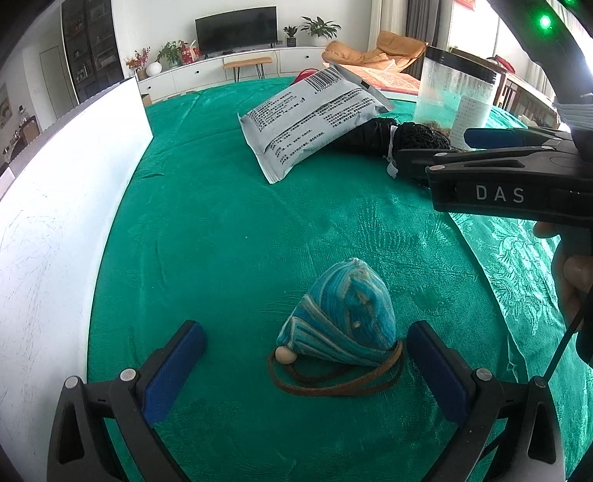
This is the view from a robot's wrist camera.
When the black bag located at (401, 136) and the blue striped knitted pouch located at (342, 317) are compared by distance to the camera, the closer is the blue striped knitted pouch.
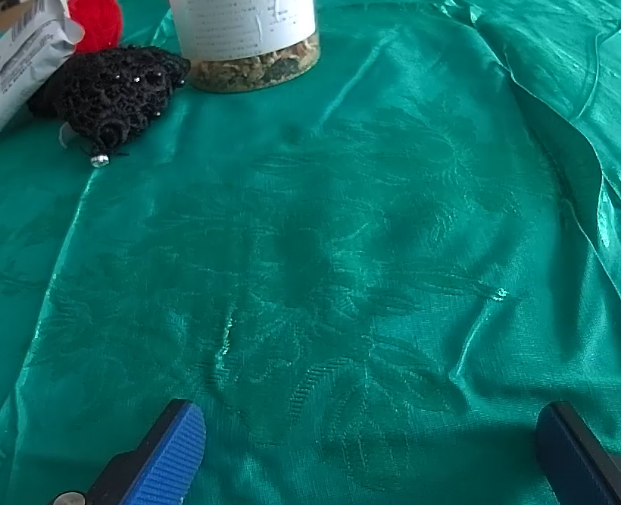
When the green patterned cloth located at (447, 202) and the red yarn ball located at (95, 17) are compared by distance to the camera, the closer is the green patterned cloth.
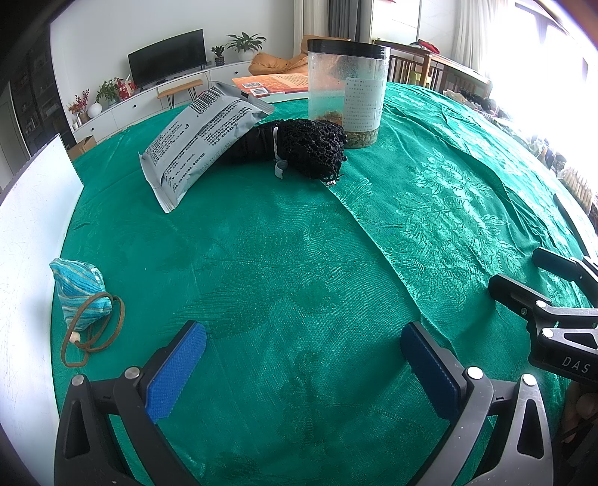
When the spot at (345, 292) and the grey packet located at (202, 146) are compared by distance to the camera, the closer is the spot at (345, 292).
